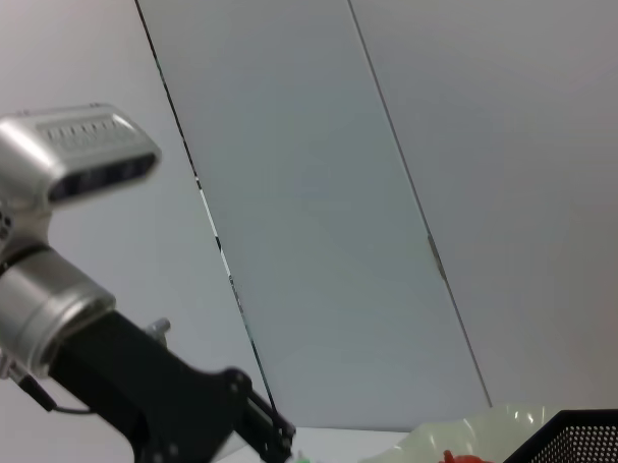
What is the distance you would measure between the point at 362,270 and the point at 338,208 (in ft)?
0.261

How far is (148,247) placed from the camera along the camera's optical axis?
0.906m

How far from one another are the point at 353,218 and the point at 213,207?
1.006 ft

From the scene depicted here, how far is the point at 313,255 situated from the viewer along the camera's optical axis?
31.24 inches

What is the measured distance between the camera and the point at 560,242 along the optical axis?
1.750ft

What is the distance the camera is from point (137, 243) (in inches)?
35.38

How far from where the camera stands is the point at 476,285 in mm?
610

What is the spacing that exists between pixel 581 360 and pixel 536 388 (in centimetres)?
6.0

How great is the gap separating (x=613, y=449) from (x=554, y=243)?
0.839 ft

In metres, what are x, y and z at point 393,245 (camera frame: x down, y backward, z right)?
(0.016, -0.683, 0.094)

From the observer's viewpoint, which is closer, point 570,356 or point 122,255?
point 570,356

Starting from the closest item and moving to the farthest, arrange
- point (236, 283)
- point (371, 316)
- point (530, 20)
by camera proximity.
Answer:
point (530, 20)
point (371, 316)
point (236, 283)

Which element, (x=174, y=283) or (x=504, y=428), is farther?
(x=174, y=283)

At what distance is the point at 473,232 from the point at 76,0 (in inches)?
27.34

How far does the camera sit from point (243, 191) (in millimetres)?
878

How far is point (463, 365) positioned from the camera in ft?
2.128

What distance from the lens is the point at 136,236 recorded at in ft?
2.952

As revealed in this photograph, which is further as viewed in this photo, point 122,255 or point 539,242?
point 122,255

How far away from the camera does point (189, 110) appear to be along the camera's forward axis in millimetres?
938

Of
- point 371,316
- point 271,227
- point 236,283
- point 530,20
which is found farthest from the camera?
point 236,283

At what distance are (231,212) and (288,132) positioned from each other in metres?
0.195

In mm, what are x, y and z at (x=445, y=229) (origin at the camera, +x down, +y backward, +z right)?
(-2, -623, 138)

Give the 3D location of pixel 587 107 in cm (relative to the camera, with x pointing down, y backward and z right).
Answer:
(-9.8, -48.9, 22.0)
